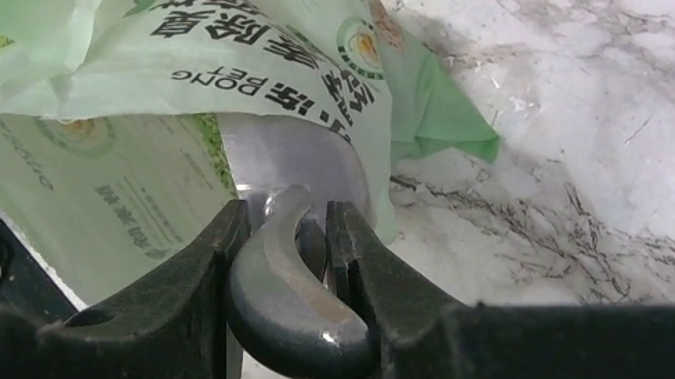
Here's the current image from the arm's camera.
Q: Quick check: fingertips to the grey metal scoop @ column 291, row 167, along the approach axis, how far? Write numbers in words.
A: Two centimetres.
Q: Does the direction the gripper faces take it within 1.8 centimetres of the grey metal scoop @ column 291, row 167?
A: Yes.
